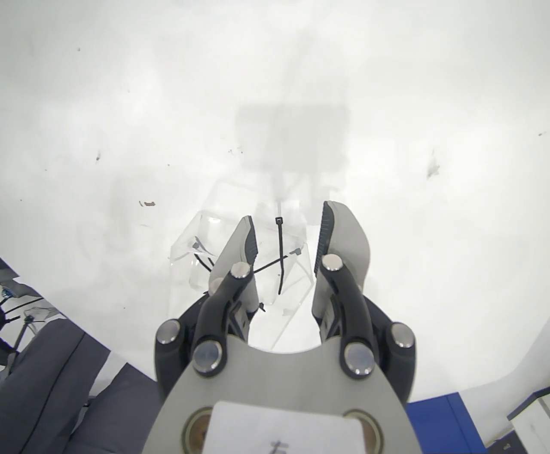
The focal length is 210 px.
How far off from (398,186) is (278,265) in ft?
0.370

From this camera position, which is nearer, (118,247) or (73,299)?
(118,247)

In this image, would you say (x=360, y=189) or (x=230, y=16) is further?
(x=360, y=189)

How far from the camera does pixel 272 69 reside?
0.109 m

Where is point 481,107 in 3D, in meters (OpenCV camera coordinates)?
(0.117, -0.066, 0.118)

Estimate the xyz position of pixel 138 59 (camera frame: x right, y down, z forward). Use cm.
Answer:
(-8.2, -8.7, 10.4)

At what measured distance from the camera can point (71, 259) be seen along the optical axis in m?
0.178

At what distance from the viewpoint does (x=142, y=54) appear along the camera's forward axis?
0.103 m

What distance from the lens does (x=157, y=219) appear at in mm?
157

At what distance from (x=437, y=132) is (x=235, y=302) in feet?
0.489

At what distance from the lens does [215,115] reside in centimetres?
12.0

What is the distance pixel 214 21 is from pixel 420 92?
0.118 metres

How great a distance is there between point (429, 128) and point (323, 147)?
0.211ft

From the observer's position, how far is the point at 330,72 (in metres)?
0.110

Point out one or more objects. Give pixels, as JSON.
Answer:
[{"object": "clear tray", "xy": [184, 241]}]

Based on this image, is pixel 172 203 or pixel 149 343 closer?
pixel 172 203

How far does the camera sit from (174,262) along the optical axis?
0.180 metres

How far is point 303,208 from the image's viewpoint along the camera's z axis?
0.503 feet
